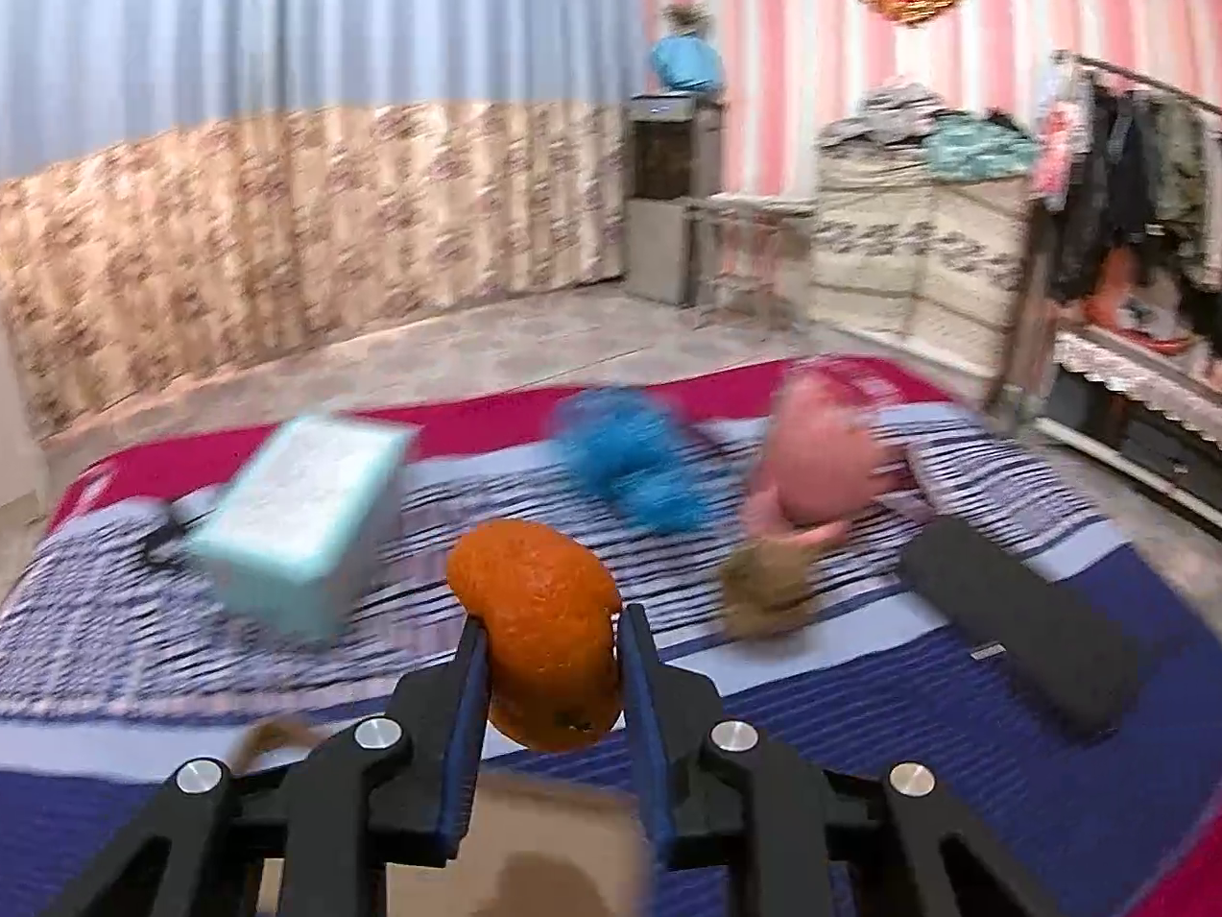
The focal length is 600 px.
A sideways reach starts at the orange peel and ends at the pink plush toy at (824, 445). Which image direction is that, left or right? Right.
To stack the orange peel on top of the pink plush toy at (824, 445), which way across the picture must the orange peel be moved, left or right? Right.
